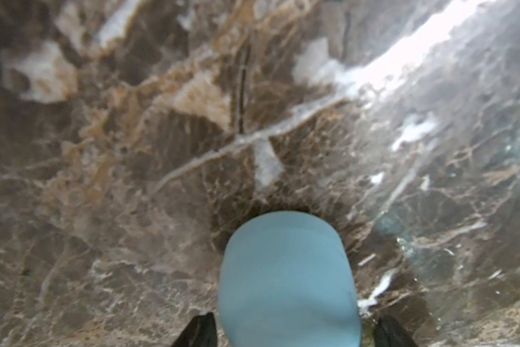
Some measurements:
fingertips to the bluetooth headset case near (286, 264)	3.0 cm
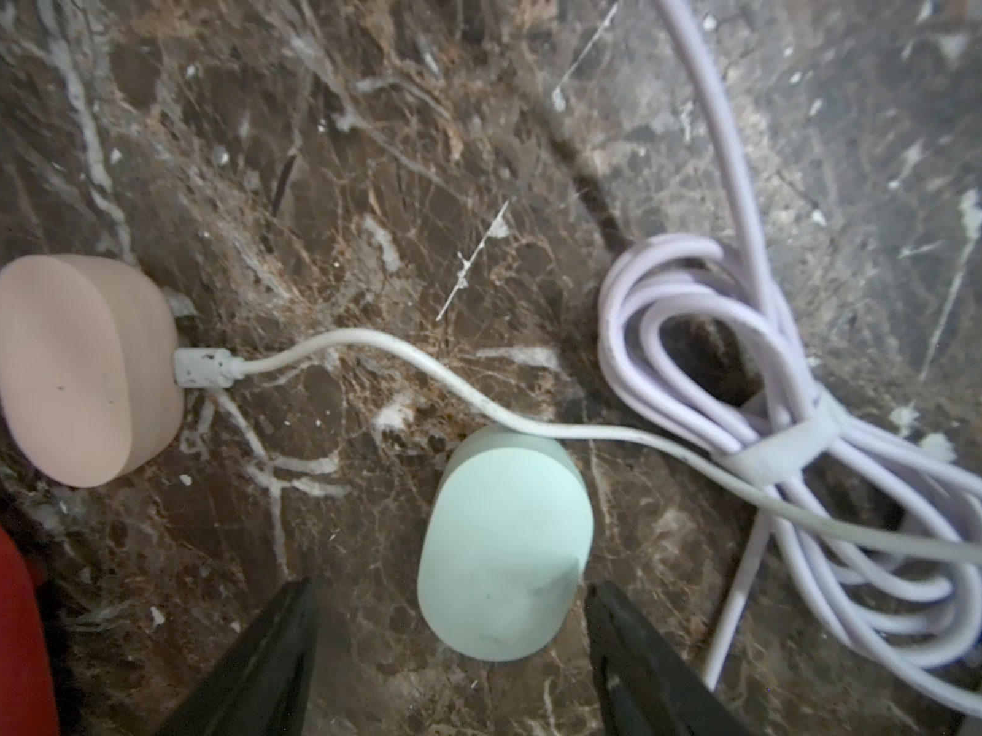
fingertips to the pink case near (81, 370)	10.7 cm
